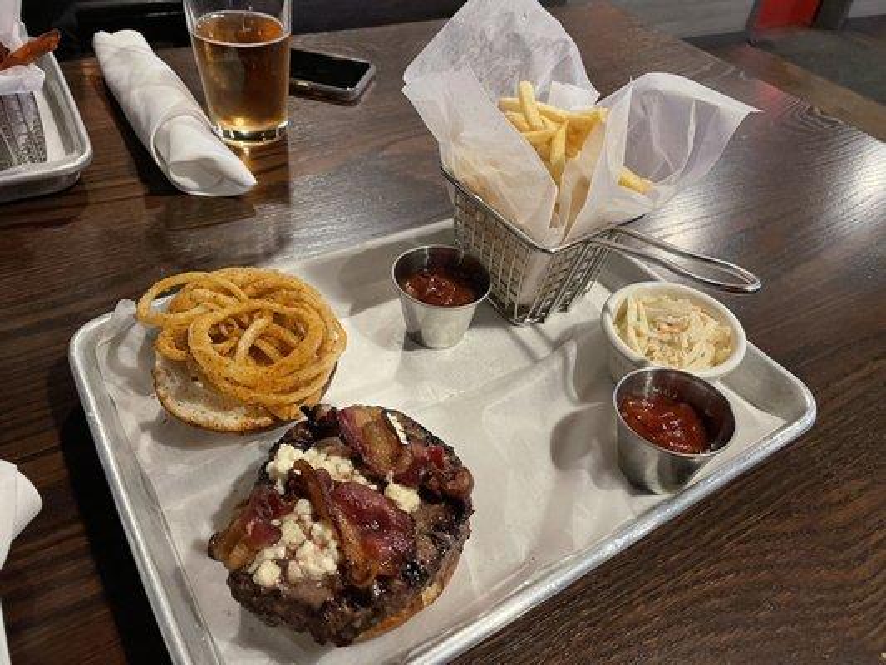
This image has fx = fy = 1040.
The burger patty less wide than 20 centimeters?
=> yes
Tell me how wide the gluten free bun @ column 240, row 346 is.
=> 9.8 centimeters
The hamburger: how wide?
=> 11.7 centimeters
